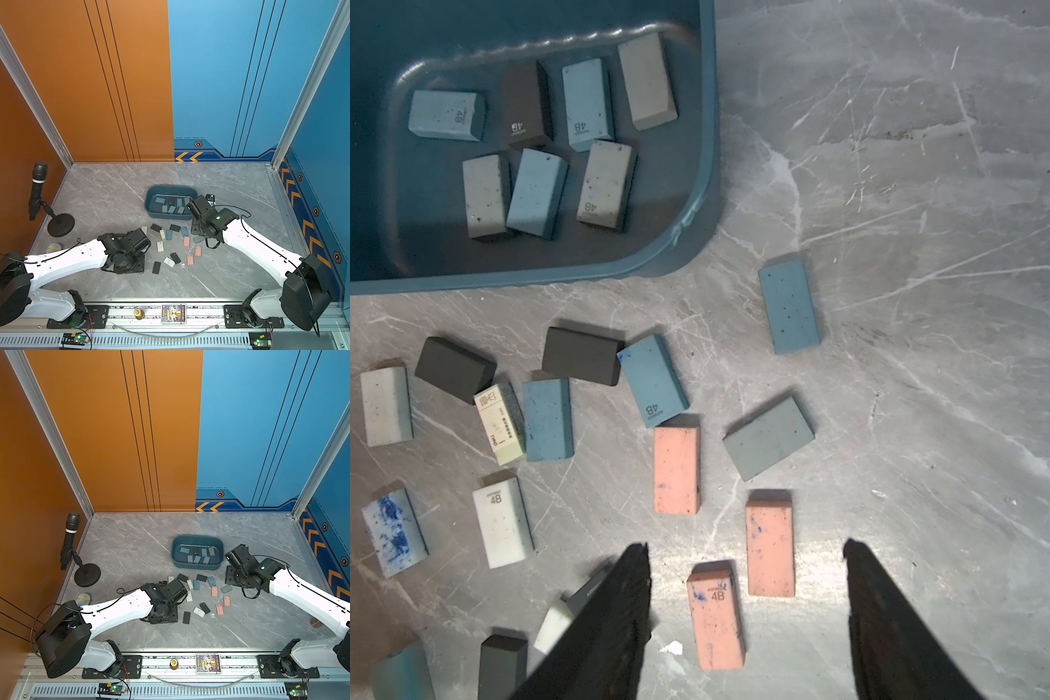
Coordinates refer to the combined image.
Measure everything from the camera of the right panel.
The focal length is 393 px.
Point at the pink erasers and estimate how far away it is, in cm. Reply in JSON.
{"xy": [675, 470], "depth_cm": 21.6}
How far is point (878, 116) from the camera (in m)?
0.21
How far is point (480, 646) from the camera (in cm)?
24.2
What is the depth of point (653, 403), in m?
0.22
